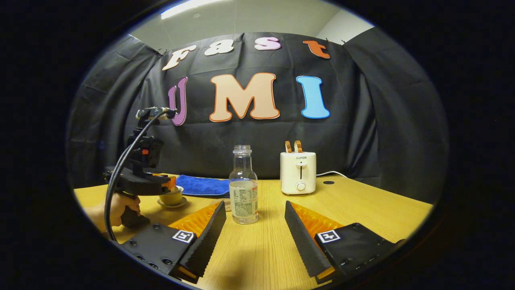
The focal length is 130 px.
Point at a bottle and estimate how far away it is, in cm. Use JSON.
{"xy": [242, 176], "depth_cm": 25.5}
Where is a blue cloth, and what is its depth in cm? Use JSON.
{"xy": [199, 186], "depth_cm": 44.8}
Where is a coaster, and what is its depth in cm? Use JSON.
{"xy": [181, 204], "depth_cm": 28.9}
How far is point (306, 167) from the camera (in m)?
0.420
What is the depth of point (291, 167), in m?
0.435
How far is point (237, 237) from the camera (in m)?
0.198
